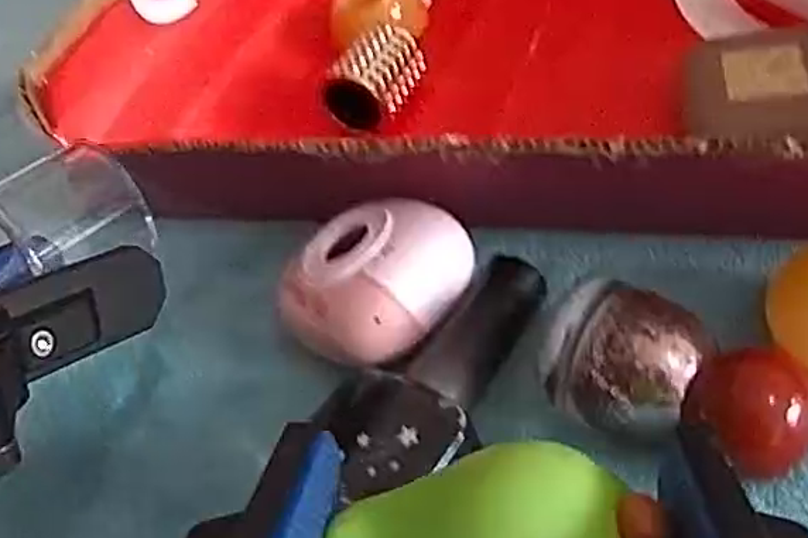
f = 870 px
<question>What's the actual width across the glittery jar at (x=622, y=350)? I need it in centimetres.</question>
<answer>about 3.1 centimetres</answer>
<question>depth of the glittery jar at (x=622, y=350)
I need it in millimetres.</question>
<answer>about 168 millimetres</answer>
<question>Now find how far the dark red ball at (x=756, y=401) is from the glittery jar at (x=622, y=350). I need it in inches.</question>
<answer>about 1.1 inches</answer>
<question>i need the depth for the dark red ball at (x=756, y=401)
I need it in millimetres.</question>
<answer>about 154 millimetres</answer>
